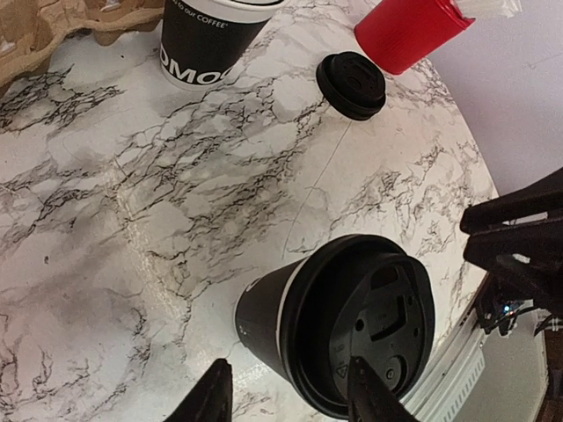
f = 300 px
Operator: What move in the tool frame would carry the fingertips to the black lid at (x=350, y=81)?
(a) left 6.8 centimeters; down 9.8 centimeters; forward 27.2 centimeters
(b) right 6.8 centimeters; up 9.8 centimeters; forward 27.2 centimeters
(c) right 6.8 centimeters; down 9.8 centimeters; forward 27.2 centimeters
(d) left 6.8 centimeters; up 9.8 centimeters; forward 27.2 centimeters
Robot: (b)
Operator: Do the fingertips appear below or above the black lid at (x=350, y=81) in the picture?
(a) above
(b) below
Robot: (b)
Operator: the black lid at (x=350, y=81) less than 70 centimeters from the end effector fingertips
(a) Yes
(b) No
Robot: (a)
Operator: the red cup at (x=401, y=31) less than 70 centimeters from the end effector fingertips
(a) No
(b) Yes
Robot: (b)
